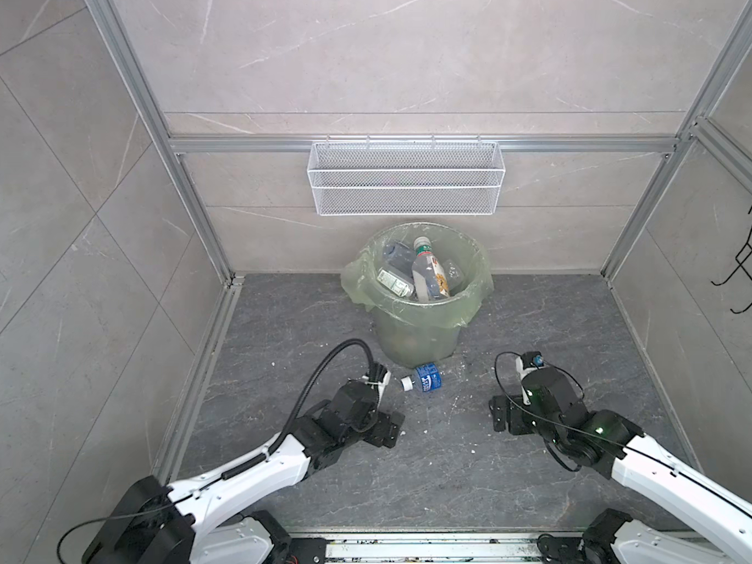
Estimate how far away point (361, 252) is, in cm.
88.4
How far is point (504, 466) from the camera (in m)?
0.869
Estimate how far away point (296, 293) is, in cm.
118.3
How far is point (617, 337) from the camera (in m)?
1.090
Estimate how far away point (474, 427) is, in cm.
92.5
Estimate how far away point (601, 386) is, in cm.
99.2
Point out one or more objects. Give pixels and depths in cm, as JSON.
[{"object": "Pocari bottle near bin", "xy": [429, 377], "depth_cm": 93.8}]
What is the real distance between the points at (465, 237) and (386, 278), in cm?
20.3
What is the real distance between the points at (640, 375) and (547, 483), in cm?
39.2
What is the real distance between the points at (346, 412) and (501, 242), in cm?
75.6
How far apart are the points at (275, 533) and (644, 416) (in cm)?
83.5
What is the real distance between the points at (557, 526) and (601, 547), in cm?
14.5
